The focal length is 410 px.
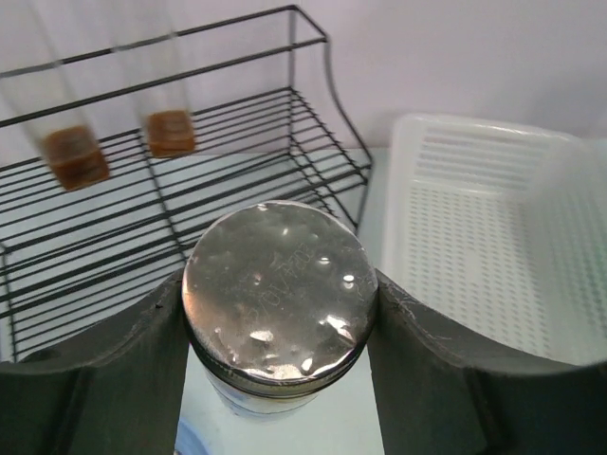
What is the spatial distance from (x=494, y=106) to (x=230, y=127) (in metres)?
0.419

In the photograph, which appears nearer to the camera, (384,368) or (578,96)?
(384,368)

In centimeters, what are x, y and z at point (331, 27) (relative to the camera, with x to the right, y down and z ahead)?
(3.5, -25.4, 51.7)

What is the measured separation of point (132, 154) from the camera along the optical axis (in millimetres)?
640

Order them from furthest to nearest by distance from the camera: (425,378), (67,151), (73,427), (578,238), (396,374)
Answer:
1. (578,238)
2. (67,151)
3. (396,374)
4. (425,378)
5. (73,427)

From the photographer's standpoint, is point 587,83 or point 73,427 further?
point 587,83

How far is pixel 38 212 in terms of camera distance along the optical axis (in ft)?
1.878

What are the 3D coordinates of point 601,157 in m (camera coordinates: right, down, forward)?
(0.498, -0.117, 0.697)

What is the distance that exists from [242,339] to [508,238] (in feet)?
1.838

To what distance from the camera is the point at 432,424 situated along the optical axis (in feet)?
0.278

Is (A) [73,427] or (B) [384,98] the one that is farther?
(B) [384,98]

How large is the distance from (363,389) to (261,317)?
15.18 inches

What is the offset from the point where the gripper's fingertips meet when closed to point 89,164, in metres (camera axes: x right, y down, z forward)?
(-0.211, -0.084, 0.257)

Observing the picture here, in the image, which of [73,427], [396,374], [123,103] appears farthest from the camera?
[123,103]

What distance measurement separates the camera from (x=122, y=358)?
0.256 ft

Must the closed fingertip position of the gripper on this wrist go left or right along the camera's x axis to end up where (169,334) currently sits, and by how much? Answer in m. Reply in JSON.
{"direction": "left", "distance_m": 0.029}

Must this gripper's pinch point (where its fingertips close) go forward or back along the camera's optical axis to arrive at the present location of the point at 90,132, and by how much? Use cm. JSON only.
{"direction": "forward", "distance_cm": 24.3}

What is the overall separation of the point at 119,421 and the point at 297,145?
1.905 ft

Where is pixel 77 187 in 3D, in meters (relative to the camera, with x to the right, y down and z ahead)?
(-0.238, -0.042, 0.418)

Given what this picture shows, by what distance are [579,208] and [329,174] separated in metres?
0.335

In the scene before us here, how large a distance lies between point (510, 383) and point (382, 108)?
620 millimetres

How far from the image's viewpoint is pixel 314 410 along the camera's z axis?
43.8cm

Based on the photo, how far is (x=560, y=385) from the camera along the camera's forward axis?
0.046 meters

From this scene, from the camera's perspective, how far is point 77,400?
61 millimetres

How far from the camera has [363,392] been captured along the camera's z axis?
45.3 centimetres

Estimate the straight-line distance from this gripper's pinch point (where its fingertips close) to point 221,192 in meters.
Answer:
0.481

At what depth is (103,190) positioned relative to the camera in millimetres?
603
